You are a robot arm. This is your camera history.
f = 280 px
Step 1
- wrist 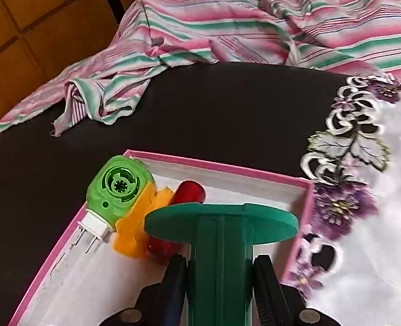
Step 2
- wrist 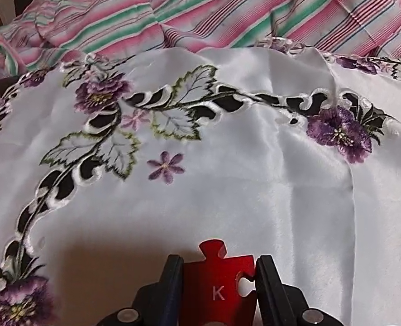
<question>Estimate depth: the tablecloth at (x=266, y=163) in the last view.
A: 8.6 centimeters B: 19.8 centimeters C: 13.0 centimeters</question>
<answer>B</answer>
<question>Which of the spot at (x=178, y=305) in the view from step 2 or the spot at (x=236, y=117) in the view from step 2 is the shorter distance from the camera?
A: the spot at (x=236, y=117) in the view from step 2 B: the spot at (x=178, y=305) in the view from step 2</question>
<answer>B</answer>
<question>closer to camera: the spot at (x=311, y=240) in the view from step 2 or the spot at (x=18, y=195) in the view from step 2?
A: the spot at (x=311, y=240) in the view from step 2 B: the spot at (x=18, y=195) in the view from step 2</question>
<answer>A</answer>
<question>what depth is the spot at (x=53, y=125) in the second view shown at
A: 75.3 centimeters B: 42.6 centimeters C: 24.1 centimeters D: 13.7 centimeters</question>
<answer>C</answer>
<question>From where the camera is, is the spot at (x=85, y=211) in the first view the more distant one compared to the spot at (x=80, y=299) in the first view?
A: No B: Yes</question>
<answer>B</answer>
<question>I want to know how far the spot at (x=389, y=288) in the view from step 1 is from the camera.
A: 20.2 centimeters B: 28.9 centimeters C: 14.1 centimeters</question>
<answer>C</answer>
